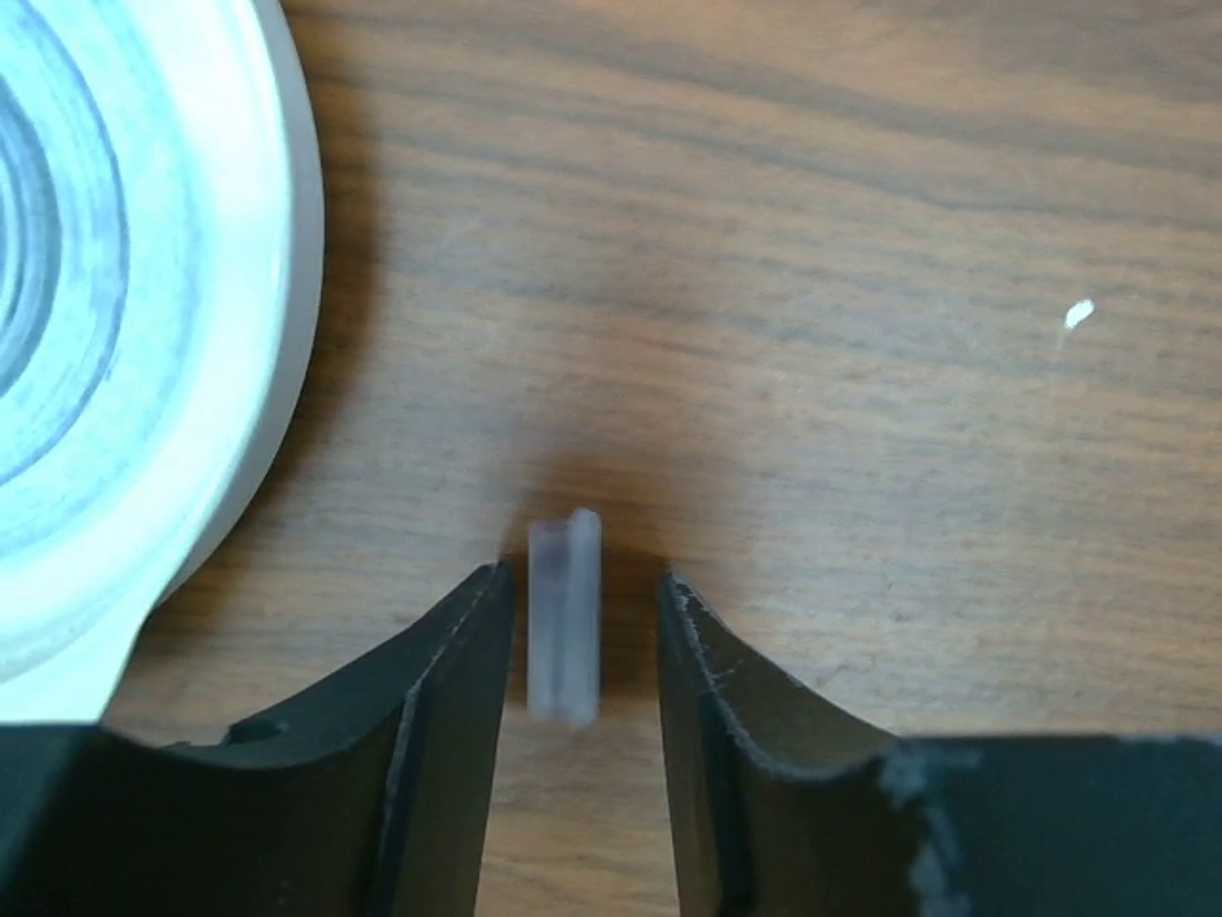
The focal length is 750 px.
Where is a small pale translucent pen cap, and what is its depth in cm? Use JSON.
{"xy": [566, 616], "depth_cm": 15.3}
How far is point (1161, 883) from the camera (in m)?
0.030
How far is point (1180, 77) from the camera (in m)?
0.133
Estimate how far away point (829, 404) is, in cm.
14.5
